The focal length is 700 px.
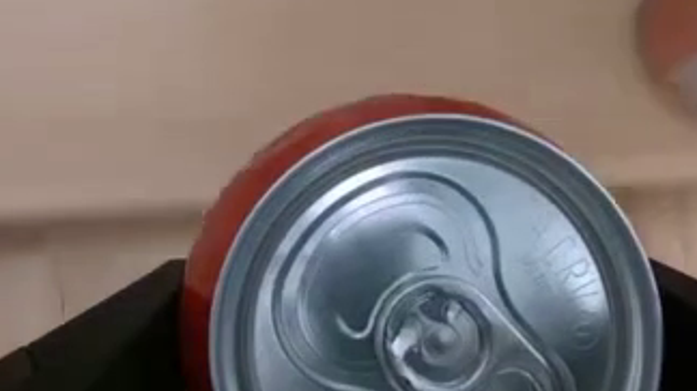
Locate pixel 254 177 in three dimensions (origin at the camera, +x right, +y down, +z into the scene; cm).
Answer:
(-1.2, -0.3, 9.4)

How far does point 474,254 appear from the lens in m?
0.092

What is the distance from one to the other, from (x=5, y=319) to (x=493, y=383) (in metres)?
0.220

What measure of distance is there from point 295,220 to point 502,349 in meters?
0.031

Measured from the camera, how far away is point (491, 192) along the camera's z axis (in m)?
0.093

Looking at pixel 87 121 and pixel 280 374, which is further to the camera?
pixel 87 121

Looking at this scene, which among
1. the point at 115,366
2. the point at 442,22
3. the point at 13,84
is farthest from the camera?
the point at 442,22

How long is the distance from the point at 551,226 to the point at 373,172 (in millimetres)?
25

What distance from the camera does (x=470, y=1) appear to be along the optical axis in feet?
0.833

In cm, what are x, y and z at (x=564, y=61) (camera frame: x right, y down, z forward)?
(7.9, -4.9, 25.3)

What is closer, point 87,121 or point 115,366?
point 115,366

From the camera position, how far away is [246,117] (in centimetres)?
23.8

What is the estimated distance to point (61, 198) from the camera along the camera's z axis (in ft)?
0.743

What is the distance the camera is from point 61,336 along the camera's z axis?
0.079 meters

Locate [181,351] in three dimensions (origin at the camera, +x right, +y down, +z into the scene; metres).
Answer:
(-0.022, 0.021, 0.094)

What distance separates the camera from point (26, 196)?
0.225 m

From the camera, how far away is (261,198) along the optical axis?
0.090 metres

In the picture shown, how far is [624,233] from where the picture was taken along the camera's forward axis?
0.302 feet

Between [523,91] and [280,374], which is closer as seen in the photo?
[280,374]

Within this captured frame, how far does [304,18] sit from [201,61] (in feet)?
0.129

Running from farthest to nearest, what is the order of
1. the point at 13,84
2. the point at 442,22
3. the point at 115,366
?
1. the point at 442,22
2. the point at 13,84
3. the point at 115,366

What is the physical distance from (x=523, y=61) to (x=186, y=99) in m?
0.121

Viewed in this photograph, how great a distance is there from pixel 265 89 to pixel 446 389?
16.9cm
